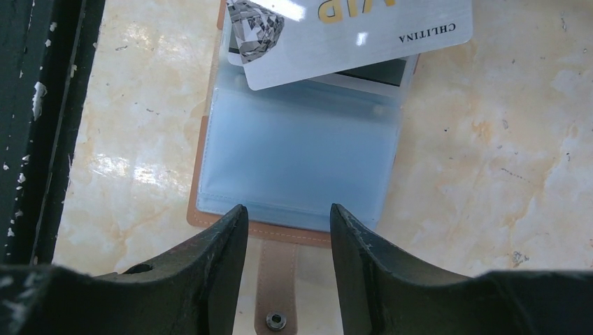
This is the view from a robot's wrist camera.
**What depth does the camera see the point at (126, 75) at?**
14.8 cm

**how far the point at (514, 95) from the point at (366, 185)**
10.2 cm

**How far is the point at (214, 208) from where the picture was taken?**
15.3 cm

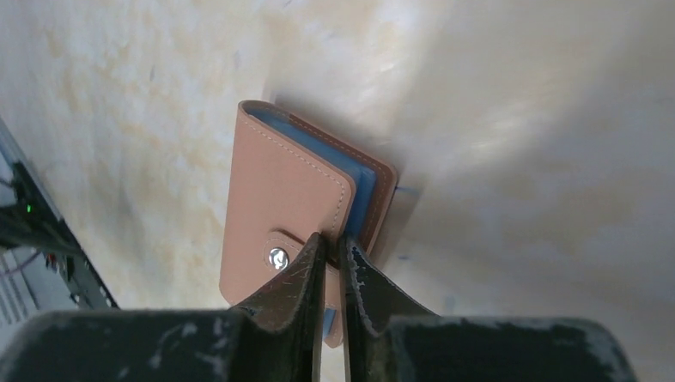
**What depth does the camera see the point at (279, 110) at?**
16.9 cm

**how far the point at (381, 295) from the point at (279, 110)**
11.1 cm

**How far is the point at (620, 290) from where the picture was taken?**
10.3 cm

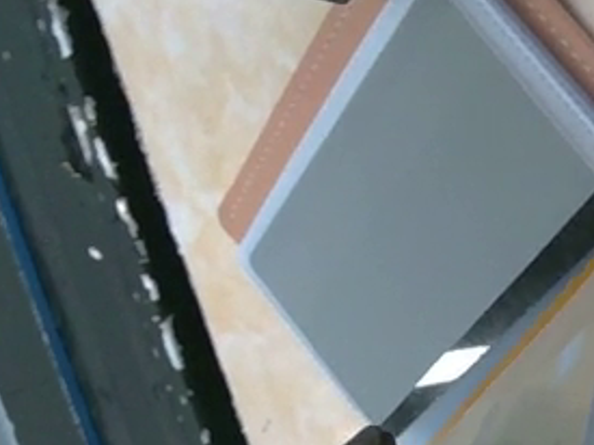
**What depth does the camera see the point at (273, 281) at?**
24.2 cm

**how far the point at (50, 309) from the point at (331, 150)**
15.3 cm

**How far is the point at (50, 309) from where the picture was taken?**
33.2 cm

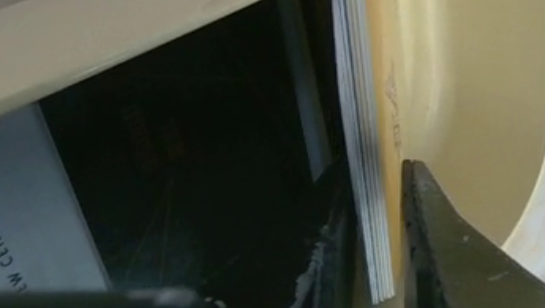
**What depth does the camera see the point at (57, 49) at?**
9.3 cm

**how far the point at (289, 68) from the point at (141, 234)**
4.6 cm

**How far is the point at (266, 256) from where the picture was taken?**
9.5 cm

